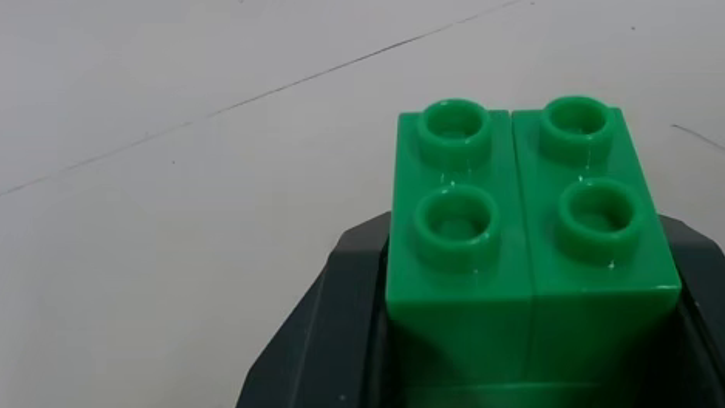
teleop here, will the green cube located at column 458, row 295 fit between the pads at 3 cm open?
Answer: Yes.
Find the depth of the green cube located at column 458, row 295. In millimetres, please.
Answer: 67 mm.
